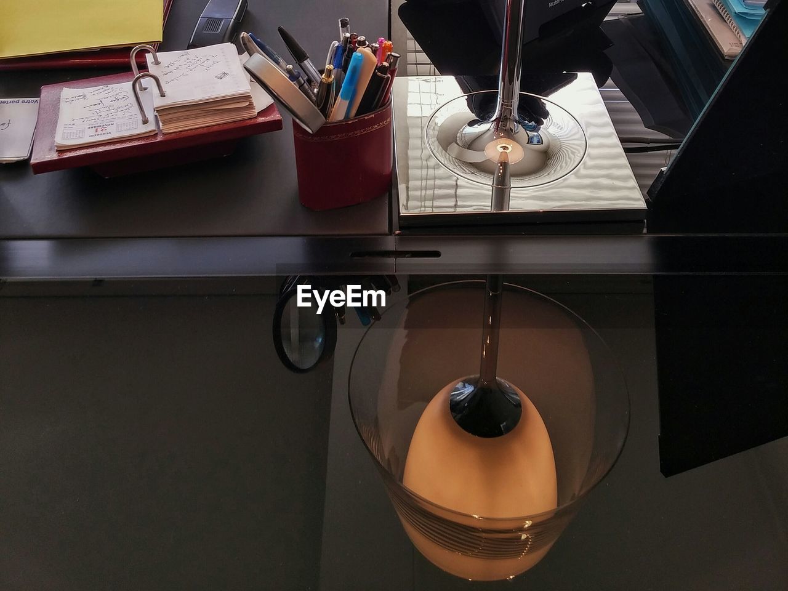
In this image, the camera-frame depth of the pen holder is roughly 91.8 centimeters.
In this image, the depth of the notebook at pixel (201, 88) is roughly 96.9 centimeters.
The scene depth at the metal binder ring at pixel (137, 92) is 98.4 centimeters.
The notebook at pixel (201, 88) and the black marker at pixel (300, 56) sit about 11.5 centimeters from each other.
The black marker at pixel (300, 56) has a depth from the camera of 90.9 centimeters.
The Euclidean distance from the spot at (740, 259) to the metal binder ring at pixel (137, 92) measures 58.1 centimeters.
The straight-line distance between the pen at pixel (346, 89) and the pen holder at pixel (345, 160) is 6.9 centimeters.
